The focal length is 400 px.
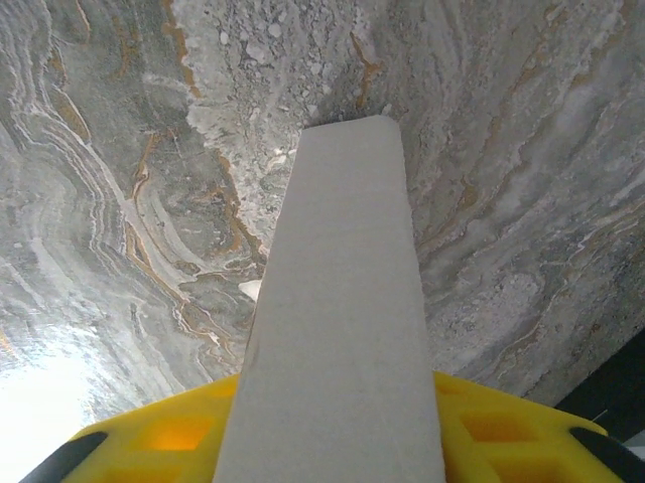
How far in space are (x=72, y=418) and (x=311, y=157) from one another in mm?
209

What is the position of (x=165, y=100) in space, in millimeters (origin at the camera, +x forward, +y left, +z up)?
(111, 46, 40)

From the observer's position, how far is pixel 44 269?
0.145 metres

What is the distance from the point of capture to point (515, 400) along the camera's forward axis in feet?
0.233

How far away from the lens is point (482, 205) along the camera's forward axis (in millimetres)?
153

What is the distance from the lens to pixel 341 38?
0.107 m

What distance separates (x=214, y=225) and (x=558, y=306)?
17.7 centimetres

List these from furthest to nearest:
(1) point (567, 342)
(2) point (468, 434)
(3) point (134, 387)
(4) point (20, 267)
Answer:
(1) point (567, 342)
(3) point (134, 387)
(4) point (20, 267)
(2) point (468, 434)

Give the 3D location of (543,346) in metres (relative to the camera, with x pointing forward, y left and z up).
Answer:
(0.230, -0.127, -0.061)

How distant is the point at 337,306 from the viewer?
0.070 meters

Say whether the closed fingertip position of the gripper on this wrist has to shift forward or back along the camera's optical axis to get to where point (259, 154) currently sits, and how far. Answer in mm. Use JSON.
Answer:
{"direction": "forward", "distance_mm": 33}

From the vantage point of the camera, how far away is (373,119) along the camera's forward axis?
0.120 m

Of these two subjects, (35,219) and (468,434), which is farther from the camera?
(35,219)

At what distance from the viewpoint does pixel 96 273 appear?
0.149 metres

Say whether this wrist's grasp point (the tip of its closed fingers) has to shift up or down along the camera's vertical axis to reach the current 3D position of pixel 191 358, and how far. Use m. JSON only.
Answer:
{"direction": "down", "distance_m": 0.022}

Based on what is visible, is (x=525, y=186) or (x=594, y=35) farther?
(x=525, y=186)

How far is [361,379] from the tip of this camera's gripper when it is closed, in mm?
36

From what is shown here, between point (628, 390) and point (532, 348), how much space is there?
0.068 m

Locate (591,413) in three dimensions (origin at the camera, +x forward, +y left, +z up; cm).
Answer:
(25.9, -17.5, -11.3)

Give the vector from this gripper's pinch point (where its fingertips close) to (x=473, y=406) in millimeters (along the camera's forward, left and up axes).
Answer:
(-23, -25, 6)

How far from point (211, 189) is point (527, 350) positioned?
20.1cm

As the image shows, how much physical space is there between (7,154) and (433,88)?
0.420ft

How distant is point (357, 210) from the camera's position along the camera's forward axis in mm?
88

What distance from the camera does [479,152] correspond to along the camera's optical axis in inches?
5.36

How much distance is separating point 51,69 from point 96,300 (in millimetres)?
91

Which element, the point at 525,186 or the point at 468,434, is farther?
the point at 525,186

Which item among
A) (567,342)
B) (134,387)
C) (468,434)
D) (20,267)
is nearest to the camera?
(468,434)
